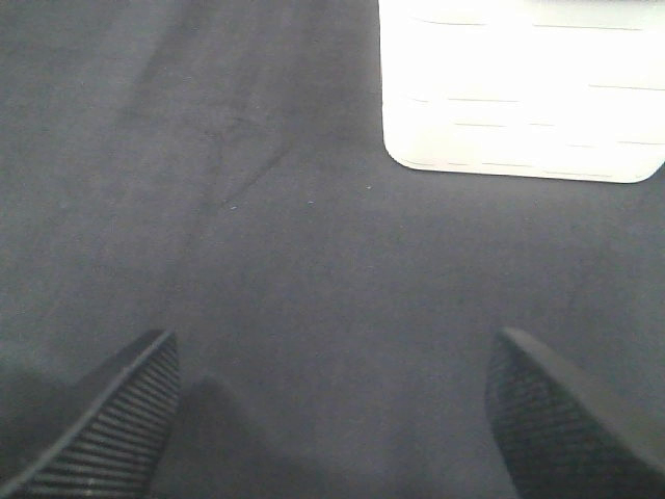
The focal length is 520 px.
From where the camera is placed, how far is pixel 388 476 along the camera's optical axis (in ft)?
0.983

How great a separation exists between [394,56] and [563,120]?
0.404ft

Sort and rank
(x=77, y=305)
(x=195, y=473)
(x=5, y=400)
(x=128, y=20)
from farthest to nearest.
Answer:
(x=128, y=20) > (x=77, y=305) > (x=5, y=400) > (x=195, y=473)

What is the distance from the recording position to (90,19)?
55.9 centimetres

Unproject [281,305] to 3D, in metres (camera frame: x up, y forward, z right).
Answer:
(-0.052, 0.362, -0.036)

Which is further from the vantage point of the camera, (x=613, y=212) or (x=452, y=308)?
(x=613, y=212)

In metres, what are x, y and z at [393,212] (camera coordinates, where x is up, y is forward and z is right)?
(0.014, 0.402, 0.047)

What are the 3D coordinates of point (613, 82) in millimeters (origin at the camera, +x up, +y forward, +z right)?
(90, 321, 172)

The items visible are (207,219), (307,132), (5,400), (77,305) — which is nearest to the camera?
(5,400)

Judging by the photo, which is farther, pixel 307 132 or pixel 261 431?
pixel 307 132

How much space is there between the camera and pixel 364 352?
34.1 cm

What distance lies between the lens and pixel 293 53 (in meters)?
0.515

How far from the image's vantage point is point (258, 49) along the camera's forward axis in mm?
520

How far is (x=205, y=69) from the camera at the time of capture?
50.6 centimetres

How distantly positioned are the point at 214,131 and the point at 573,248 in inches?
12.05

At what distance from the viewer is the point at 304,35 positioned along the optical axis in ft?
1.736

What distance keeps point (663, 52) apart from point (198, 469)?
1.178 feet

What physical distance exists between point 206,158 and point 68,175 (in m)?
0.114

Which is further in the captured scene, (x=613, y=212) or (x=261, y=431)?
(x=613, y=212)

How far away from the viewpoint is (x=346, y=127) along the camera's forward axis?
45.5cm

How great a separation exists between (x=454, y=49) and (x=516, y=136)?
0.304 ft

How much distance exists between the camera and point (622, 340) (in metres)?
0.338
